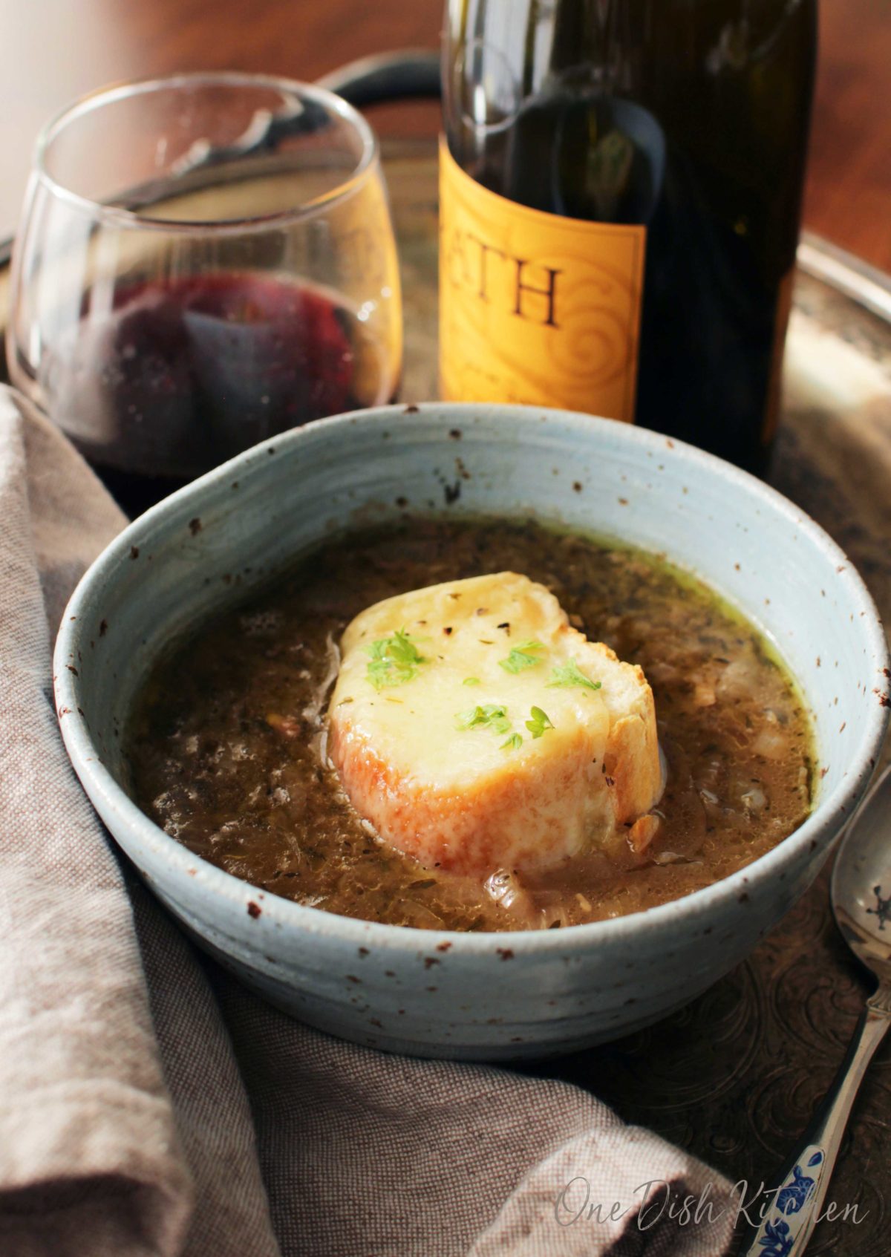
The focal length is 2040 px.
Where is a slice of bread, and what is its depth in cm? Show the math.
Pixel: (491, 728)
Edges: (341, 663), (655, 801)
Span in pixels = √((655 - 341)² + (801 - 663)²) = 343 px
Actual span ≈ 6.4 cm
Depth = focal length × actual span / span in pixels = 2040 × 6.4 / 343 = 38.1 cm
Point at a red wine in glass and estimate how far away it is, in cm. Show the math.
Pixel: (208, 372)
Edges: (64, 410), (366, 332)
Span in pixels = √((366 - 64)² + (410 - 332)²) = 312 px
Actual span ≈ 7.4 cm
Depth = focal length × actual span / span in pixels = 2040 × 7.4 / 312 = 48.4 cm
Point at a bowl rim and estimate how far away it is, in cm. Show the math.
Pixel: (424, 937)
Edges: (59, 710), (889, 704)
Span in pixels = √((889 - 59)² + (710 - 704)²) = 830 px
Actual span ≈ 14.2 cm
Depth = focal length × actual span / span in pixels = 2040 × 14.2 / 830 = 34.9 cm
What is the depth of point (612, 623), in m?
0.432
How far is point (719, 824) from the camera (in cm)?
38.5
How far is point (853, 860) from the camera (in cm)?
41.7
